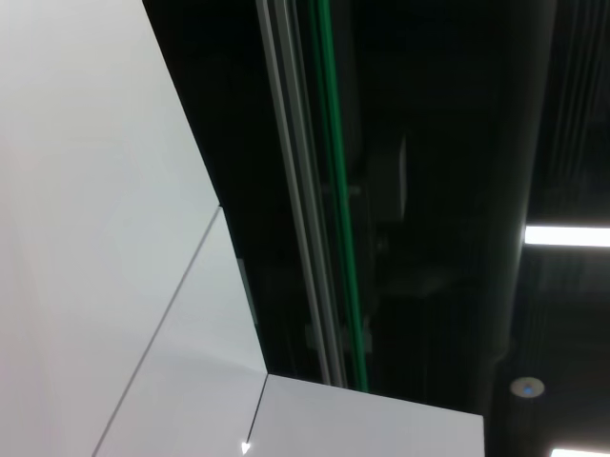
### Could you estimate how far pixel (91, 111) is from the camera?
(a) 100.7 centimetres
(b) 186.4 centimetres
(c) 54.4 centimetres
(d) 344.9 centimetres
c

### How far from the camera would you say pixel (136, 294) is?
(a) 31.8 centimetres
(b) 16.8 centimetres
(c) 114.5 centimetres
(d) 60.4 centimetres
d

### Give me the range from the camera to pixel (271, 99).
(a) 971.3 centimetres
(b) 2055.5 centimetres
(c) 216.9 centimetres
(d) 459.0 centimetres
c

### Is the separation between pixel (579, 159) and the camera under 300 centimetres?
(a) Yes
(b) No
a

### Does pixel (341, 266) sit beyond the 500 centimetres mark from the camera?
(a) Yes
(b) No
b

